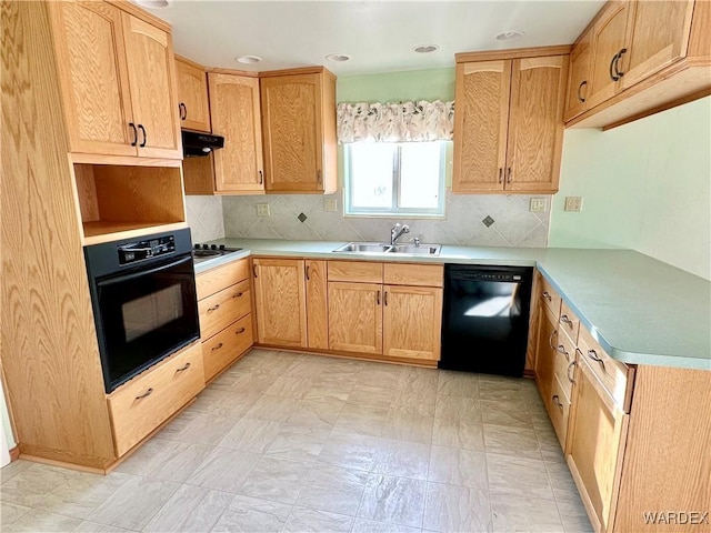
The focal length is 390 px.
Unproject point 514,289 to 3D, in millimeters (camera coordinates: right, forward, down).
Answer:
(1079, 2627, 154)

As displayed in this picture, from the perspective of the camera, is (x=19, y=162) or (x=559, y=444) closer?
(x=19, y=162)

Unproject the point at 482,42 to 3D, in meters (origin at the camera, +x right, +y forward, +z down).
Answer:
(0.80, 2.43, -1.40)

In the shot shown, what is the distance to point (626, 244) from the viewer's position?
2779mm

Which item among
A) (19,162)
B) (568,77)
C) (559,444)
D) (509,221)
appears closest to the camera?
(19,162)

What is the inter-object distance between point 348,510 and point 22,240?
1894mm

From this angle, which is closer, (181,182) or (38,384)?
(38,384)

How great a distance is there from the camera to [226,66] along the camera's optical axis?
112 inches

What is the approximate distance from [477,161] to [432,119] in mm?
507

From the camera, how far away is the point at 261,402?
2514 mm

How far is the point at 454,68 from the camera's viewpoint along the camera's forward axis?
2.90m

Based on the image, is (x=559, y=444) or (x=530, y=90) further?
(x=530, y=90)

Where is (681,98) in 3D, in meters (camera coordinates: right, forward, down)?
(1.50, 1.79, -0.78)

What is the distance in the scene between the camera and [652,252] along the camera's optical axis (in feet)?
8.24

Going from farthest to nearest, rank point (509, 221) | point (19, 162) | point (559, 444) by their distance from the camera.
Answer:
point (509, 221) > point (559, 444) > point (19, 162)

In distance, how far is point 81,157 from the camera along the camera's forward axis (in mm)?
1683

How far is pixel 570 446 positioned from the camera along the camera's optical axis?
5.97ft

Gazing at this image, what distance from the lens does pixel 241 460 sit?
6.54 feet

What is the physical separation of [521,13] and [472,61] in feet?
2.05

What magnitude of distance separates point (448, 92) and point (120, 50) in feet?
7.13

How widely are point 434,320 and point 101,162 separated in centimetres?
220

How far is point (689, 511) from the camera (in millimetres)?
1313

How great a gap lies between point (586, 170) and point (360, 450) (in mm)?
2444
